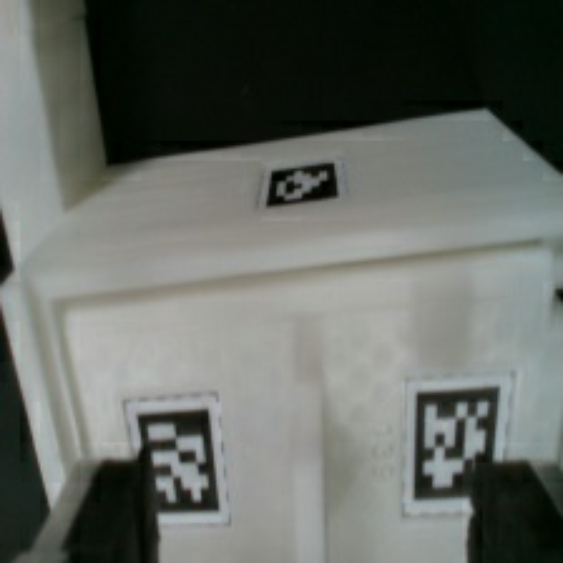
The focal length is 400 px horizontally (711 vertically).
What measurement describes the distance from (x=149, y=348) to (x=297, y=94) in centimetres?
7.1

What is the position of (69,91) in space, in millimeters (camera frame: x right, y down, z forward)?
(-68, -33, 126)

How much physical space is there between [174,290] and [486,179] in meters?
0.078

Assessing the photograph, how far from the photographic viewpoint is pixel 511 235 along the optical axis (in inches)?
3.47

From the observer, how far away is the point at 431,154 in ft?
0.377

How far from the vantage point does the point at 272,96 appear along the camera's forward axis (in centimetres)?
13.8

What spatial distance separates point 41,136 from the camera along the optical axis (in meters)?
0.114

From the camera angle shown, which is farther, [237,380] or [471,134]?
[471,134]

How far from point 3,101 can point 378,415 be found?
114 mm

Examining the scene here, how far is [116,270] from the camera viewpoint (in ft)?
0.311

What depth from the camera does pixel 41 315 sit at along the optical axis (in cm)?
9.8

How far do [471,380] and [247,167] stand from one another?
0.243ft

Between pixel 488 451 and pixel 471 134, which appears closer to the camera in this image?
pixel 488 451

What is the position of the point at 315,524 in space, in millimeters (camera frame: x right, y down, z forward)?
(8, 38, 109)

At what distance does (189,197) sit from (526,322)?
0.089 m

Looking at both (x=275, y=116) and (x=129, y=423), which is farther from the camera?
(x=275, y=116)

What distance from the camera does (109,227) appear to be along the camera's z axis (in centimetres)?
11.0

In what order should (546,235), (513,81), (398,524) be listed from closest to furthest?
(546,235) → (398,524) → (513,81)

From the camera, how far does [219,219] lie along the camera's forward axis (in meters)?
0.103

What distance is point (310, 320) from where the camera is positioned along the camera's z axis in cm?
9.4

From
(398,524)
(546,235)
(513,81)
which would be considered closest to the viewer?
(546,235)

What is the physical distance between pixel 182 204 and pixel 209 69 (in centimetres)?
3.7

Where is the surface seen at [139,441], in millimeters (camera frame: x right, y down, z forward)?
(-39, 24, 105)
